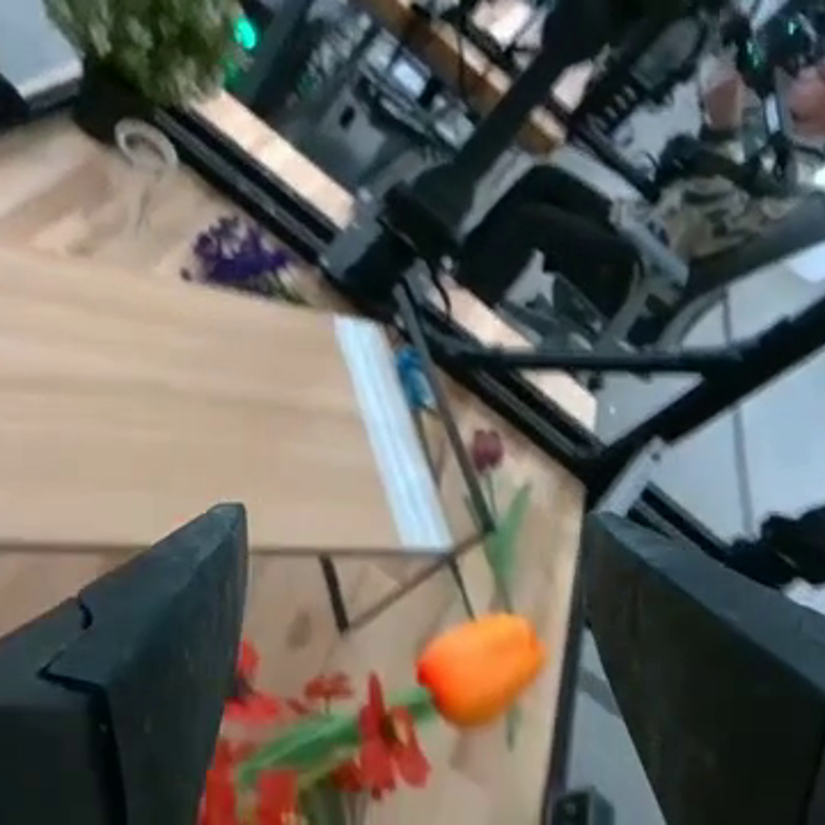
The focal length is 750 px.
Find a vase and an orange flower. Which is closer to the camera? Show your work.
Vase: at (111, 104), depth: about 70.9 cm
Orange flower: at (482, 661), depth: about 25.0 cm
Comparison: 25.0 < 70.9
Answer: orange flower
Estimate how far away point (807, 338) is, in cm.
71.4
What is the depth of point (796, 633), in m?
0.069
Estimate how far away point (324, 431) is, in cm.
49.6
